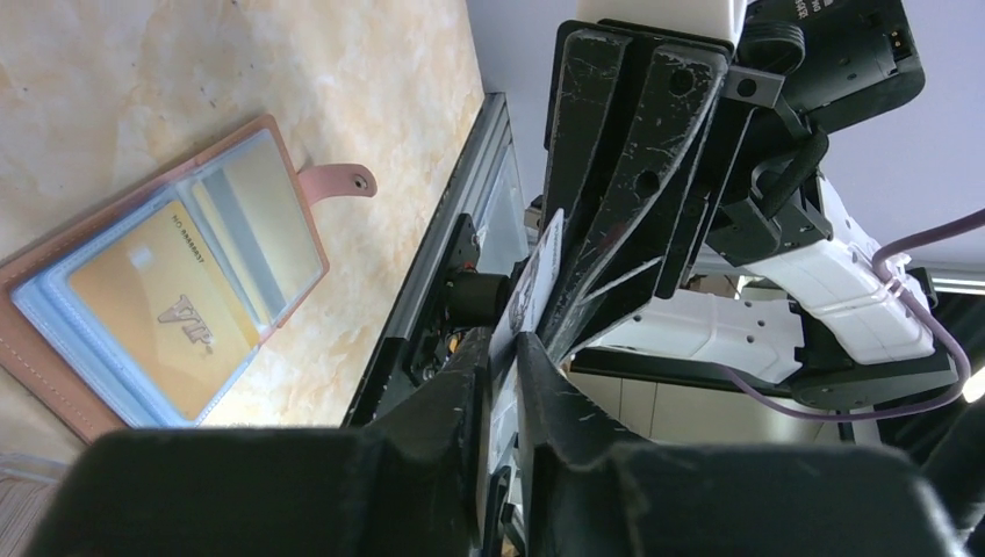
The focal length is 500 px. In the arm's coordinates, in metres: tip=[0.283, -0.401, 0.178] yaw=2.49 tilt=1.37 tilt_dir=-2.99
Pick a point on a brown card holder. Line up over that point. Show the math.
Brown card holder: at (31, 360)
Where the gripper would land: (127, 317)
Error right in the picture: about -0.027 m
Error up in the picture: about -0.011 m
Picture right, in the arm's axes = (cos(yaw), sin(yaw)) = (cos(2.49), sin(2.49)) = (-0.795, 0.606)
Picture up, in the arm's axes = (-sin(yaw), cos(yaw)) = (-0.606, -0.795)
Move = error right * picture right + error up * picture up = -0.027 * (-0.795, 0.606) + (-0.011) * (-0.606, -0.795) = (0.028, -0.008) m
Goal = tip + move = (0.283, -0.401) + (0.028, -0.008) = (0.311, -0.409) m
Length of the move = sqrt(0.028^2 + (-0.008)^2) = 0.029 m
Lined up before the move (within 0.02 m)? 0.029 >= 0.02, so no
